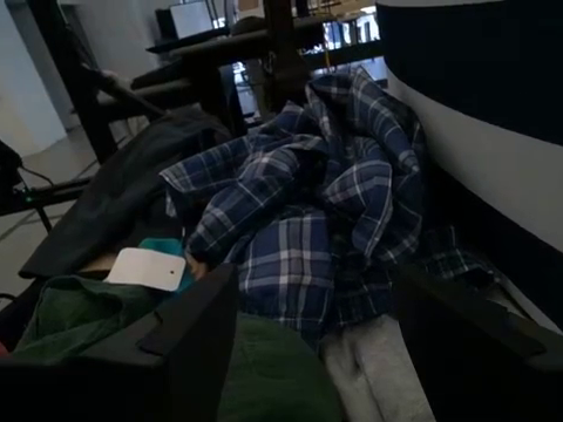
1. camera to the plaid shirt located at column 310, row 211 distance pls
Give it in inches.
~11.4 in
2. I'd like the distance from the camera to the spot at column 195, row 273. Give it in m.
~0.295 m
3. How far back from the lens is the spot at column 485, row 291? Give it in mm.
~299 mm
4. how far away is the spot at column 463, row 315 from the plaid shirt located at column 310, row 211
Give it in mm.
~220 mm
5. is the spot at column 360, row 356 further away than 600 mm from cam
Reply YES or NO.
NO
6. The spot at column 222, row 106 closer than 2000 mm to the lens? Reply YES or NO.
YES
